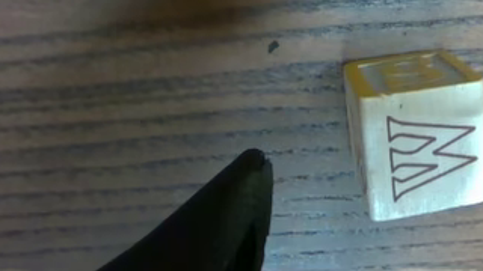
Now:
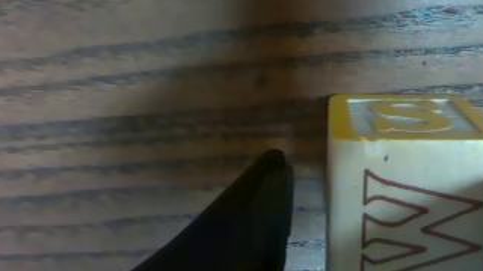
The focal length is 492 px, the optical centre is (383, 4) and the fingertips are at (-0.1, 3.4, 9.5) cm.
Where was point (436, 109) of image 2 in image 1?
[429, 63]
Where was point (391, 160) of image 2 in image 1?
[405, 106]
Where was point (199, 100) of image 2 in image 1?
[223, 63]
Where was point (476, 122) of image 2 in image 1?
[461, 70]
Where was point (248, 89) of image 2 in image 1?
[263, 54]
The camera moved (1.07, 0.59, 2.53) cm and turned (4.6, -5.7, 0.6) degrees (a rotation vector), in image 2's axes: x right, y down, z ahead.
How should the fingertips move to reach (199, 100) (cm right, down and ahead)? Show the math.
In image 1: (223, 63)
Lens distortion: small
Without the rotation = (223, 63) rotated by (-4.6, 5.7, -0.6) degrees = (275, 103)
Disparity in x = 275 - 199 = 76 px
Pixels from centre = 275 - 383 = -108 px
Depth = (focal length · move right - pixels from centre · move ahead) / disparity = (492 · 1.07 - (-108) · 2.53) / 76 = (526.44 - (-273.24)) / 76 = 799.68 / 76 = 10.5 cm
Right of the camera = (x - centre x) · depth / focal length = (199 - 383) · 10.5 / 492 = -3.9 cm
Down from the camera = (y - centre y) · depth / focal length = (100 - 4) · 10.5 / 492 = 2.0 cm
From the fingertips = (right, down, depth) - fingertips = (-3.9, 2.0, 10.5) - (-0.1, 3.4, 9.5) = (-3.8, -1.4, 1.0) cm
If I closed now, would that point be between the fingertips? maybe
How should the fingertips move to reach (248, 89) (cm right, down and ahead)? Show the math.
In image 1: (263, 54)
Lens distortion: small
Without the rotation = (263, 54) rotated by (-4.6, 5.7, -0.6) degrees = (313, 94)
Disparity in x = 313 - 248 = 65 px
Pixels from centre = 313 - 383 = -70 px
Depth = (focal length · move right - pixels from centre · move ahead) / disparity = (492 · 1.07 - (-70) · 2.53) / 65 = (526.44 - (-177.1)) / 65 = 703.54 / 65 = 10.8 cm
Right of the camera = (x - centre x) · depth / focal length = (248 - 383) · 10.8 / 492 = -3.0 cm
Down from the camera = (y - centre y) · depth / focal length = (89 - 4) · 10.8 / 492 = 1.9 cm
From the fingertips = (right, down, depth) - fingertips = (-3.0, 1.9, 10.8) - (-0.1, 3.4, 9.5) = (-2.9, -1.5, 1.3) cm
If I closed now, would that point be between the fingertips? no
